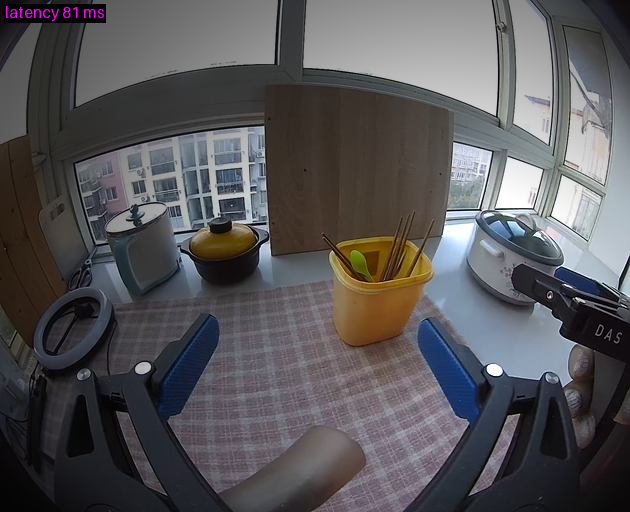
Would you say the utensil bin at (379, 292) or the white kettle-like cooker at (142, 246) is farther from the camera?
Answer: The white kettle-like cooker
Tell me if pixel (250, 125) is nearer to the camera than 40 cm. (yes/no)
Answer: No
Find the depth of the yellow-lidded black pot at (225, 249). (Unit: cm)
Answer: 45.7 cm
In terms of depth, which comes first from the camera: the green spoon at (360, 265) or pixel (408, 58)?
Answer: The green spoon at (360, 265)
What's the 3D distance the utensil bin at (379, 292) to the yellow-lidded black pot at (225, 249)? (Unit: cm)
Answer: 31.0 cm
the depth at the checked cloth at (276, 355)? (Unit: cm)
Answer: 35.1 cm
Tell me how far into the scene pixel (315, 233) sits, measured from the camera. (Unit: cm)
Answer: 60.7 cm
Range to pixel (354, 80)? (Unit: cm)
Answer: 53.2 cm
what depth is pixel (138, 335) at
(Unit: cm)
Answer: 34.0 cm
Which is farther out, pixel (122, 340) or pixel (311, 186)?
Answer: Pixel (311, 186)
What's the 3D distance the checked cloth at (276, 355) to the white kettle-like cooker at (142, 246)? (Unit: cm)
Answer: 34.2 cm
